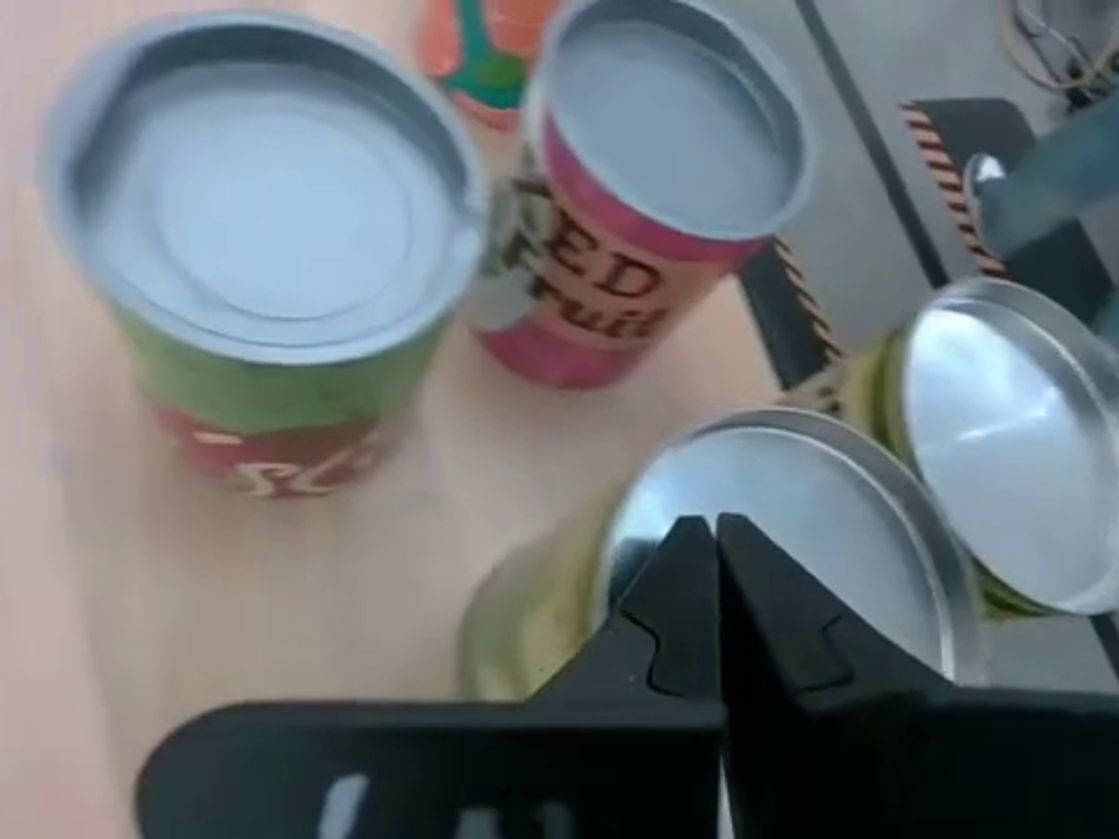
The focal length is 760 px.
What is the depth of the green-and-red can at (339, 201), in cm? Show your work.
Actual size ≈ 6.4 cm
Endpoints: (117, 325), (466, 132)
Apparent size = √((466 - 117)² + (325 - 132)²) = 399 px
Depth = focal length · actual size / apparent size = 760 · 6.4 / 399 = 12.2 cm
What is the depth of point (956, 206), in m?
1.87
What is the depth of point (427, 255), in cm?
12.8
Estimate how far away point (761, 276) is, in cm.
151.9
